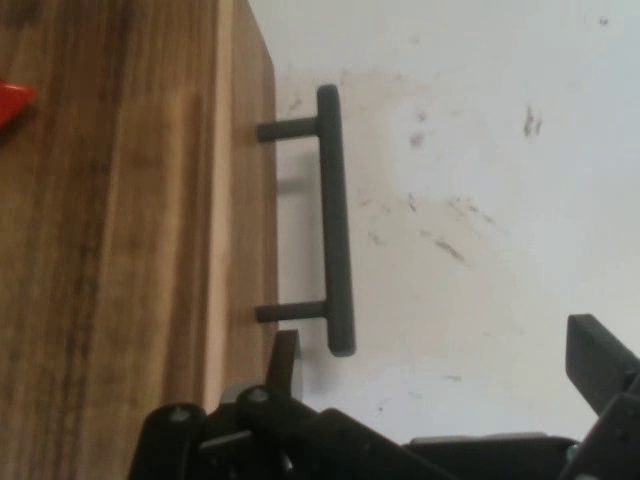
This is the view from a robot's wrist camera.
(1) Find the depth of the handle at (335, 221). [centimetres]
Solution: 36.4 centimeters
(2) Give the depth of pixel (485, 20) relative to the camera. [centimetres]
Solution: 48.2 centimeters
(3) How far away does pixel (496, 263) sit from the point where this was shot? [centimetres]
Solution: 40.0 centimeters
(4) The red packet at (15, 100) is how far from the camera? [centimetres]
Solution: 33.3 centimeters
